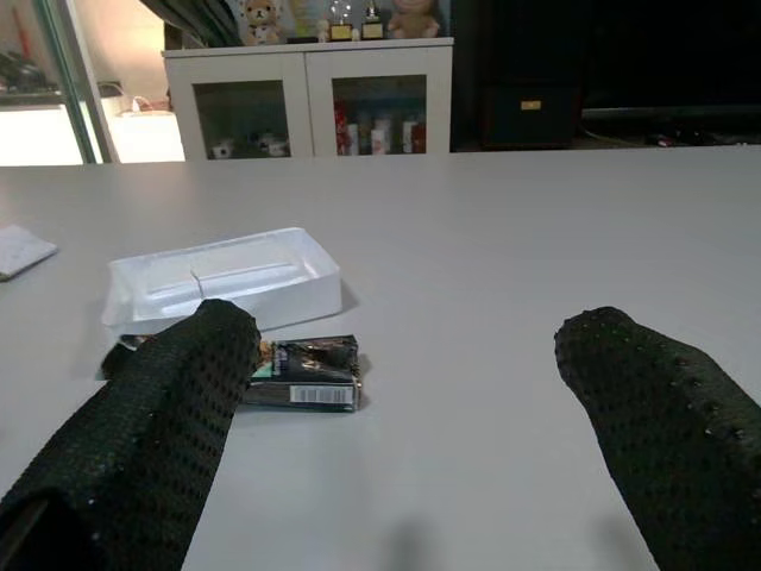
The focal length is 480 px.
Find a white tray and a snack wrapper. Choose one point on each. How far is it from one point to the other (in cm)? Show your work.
White tray: pixel (220, 286), depth ≈ 31.5 cm
Snack wrapper: pixel (302, 371), depth ≈ 23.9 cm
Gap across the image ≈ 7.9 cm
Depth gap = 31.5 - 23.9 = 7.6 cm
Distance = √(gap across the image² + depth gap²) = √(7.9² + 7.6²) = 11.0 cm
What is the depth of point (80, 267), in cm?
40.4
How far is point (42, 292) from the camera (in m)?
0.365
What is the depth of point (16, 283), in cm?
38.2
